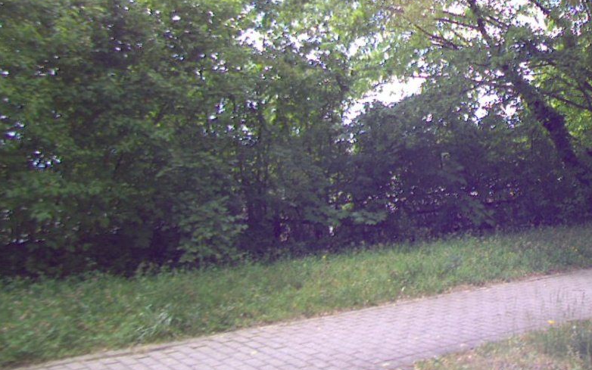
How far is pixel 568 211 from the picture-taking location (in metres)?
13.1

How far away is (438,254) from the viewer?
8365 millimetres

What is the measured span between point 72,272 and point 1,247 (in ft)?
3.13

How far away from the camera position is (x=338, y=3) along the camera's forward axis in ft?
44.8

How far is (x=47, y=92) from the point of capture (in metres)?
7.20

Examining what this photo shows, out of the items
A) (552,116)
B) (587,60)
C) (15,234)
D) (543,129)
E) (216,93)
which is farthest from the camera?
(543,129)

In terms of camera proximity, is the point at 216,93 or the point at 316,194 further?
the point at 316,194

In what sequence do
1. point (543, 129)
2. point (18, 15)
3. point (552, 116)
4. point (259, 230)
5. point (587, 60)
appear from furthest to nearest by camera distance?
point (543, 129), point (552, 116), point (587, 60), point (259, 230), point (18, 15)

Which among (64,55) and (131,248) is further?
(131,248)

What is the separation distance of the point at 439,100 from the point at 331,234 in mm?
2893

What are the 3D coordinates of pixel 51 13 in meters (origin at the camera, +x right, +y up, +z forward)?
(-2.34, 1.62, 7.68)

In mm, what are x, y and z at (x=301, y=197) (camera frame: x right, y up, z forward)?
(116, -187, 11577)

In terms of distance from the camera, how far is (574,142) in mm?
14187

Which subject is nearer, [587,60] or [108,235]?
[108,235]

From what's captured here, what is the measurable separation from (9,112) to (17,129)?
0.86 ft

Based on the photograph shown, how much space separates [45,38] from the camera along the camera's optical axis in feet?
24.3

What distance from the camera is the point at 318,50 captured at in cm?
1199

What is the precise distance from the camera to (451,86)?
11.6m

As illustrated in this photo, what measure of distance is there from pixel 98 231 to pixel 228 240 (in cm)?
162

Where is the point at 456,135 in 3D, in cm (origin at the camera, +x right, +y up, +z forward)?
(297, 87, 1361)

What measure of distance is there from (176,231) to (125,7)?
258 centimetres

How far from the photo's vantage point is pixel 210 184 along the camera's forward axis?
9.94 meters

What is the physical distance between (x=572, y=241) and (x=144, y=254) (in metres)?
5.37
